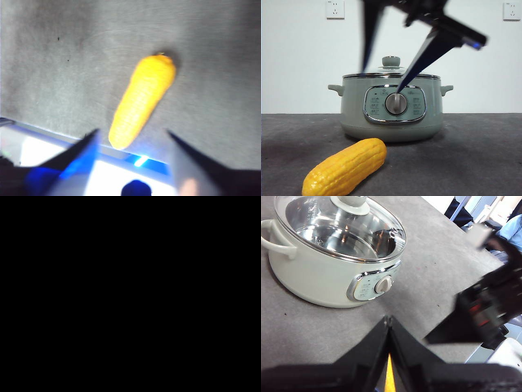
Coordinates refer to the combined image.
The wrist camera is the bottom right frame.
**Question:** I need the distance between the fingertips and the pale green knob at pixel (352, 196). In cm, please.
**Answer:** 28.3

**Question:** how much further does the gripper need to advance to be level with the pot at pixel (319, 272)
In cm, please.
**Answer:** 20.6

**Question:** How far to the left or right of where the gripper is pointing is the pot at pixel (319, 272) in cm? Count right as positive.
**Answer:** -10.7

